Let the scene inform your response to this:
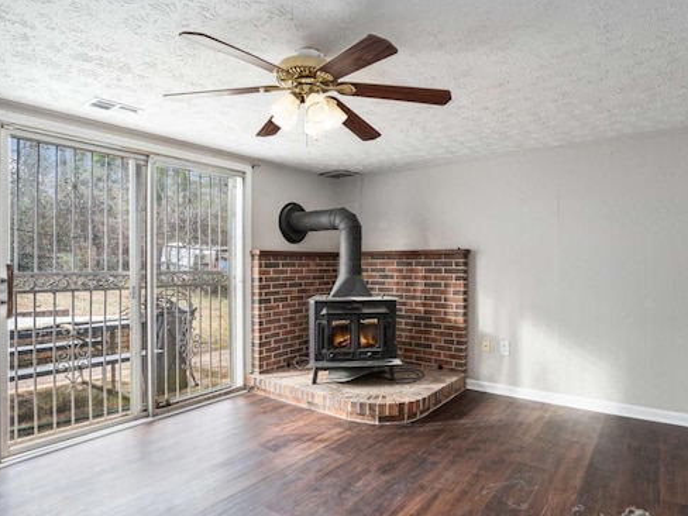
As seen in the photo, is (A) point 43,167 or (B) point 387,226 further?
(B) point 387,226

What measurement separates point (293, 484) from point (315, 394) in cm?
118

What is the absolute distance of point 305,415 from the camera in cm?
347

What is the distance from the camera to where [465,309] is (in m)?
4.10

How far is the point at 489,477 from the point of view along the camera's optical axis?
7.88 ft

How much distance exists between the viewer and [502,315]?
3.89m

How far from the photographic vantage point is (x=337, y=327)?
151 inches

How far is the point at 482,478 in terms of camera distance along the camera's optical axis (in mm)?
2390

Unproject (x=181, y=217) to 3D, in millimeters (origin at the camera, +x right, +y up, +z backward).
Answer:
(-1403, 352, -3752)

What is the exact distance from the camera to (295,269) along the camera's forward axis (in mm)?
4556

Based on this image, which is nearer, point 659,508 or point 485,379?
point 659,508

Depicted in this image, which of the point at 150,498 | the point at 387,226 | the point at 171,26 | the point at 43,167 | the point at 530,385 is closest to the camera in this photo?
the point at 171,26

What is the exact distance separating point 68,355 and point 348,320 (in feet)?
6.95

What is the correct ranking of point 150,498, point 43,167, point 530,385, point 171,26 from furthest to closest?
1. point 530,385
2. point 43,167
3. point 150,498
4. point 171,26

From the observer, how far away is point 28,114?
2853 millimetres

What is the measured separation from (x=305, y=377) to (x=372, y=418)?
37.7 inches

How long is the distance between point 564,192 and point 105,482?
391cm

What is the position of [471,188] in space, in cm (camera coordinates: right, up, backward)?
(128, 70, -407)

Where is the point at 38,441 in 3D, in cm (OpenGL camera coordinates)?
(-203, -123, -298)

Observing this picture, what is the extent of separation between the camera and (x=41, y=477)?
2591mm

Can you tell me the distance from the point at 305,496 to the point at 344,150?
2.70 m

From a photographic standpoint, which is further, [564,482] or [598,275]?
[598,275]

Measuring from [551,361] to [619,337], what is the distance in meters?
0.59
